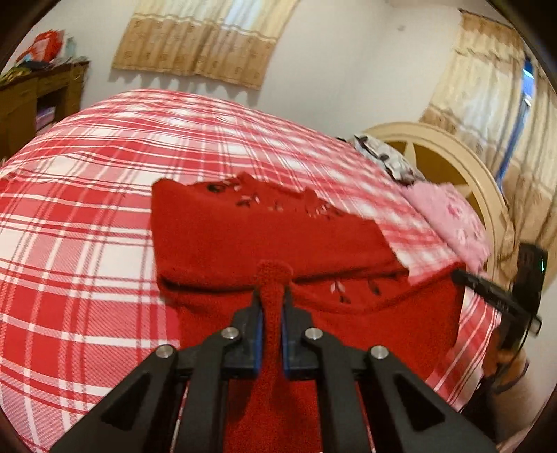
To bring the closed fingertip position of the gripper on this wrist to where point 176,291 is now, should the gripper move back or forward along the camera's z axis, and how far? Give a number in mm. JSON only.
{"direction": "forward", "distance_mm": 31}

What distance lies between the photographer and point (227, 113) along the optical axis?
2.499 ft

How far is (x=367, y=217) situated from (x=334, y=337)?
467 millimetres

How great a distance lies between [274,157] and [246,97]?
69.22 inches

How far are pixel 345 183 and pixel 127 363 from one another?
25.41 inches

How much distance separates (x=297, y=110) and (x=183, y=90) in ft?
3.995

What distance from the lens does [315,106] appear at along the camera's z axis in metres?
2.005

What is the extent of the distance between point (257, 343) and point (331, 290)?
0.594 ft

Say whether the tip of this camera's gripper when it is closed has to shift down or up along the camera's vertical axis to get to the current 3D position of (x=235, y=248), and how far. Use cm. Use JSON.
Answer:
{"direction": "up", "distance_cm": 2.3}

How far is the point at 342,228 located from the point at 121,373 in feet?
1.174

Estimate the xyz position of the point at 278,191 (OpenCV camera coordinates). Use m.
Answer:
(0.011, -0.084, 0.377)

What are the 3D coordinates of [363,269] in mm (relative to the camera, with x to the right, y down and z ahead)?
(133, 46, 288)

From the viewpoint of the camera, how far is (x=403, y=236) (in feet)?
1.652

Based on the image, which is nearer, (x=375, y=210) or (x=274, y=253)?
(x=274, y=253)

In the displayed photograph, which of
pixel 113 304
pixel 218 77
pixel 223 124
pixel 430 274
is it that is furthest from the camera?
pixel 218 77

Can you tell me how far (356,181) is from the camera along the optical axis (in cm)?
69.6

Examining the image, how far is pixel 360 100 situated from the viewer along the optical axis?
1784mm

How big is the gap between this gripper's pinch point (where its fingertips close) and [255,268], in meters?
0.083

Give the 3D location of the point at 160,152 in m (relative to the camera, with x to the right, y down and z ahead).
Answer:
(-0.211, -0.161, 0.341)

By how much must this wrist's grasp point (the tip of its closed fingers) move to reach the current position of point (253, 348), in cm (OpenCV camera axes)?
(-0.7, 0.7, -5.8)

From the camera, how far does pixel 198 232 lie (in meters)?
0.209

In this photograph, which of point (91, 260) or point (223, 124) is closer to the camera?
point (91, 260)

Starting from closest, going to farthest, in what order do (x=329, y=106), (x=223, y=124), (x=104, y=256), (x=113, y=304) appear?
(x=113, y=304)
(x=104, y=256)
(x=223, y=124)
(x=329, y=106)

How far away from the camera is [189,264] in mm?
176

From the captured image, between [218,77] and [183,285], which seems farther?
[218,77]

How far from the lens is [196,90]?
159.6cm

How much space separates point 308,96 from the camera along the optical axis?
1.904 m
